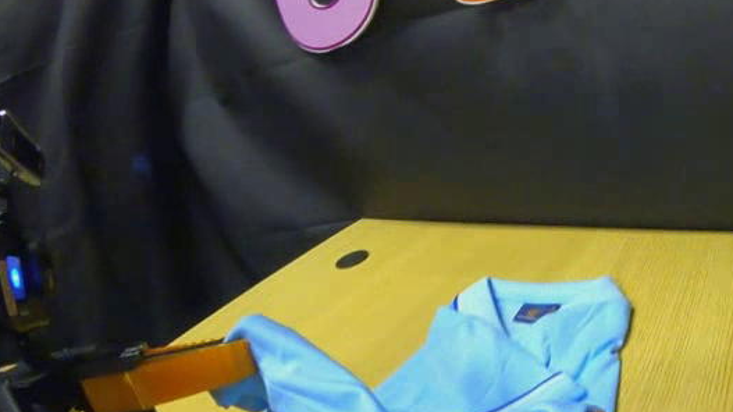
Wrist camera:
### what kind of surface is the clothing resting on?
it's on a light yellowish wooden tabletop.

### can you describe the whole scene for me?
a light blue collared shirt lies partly folded on a light wood table, and an orange gripper coming in from the left is holding one part of it up. black fabric hangs behind the table, with a purple round shape and a bit of something orange at the top. a small blue light glows on some dark equipment at the left edge.

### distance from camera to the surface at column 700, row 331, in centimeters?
The camera is 27.0 cm from the surface at column 700, row 331.

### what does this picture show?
an orange and black robot gripper is holding part of a light blue collared shirt that's lying on a wooden table.

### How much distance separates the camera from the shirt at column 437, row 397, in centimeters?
Looks like 32.9 cm.

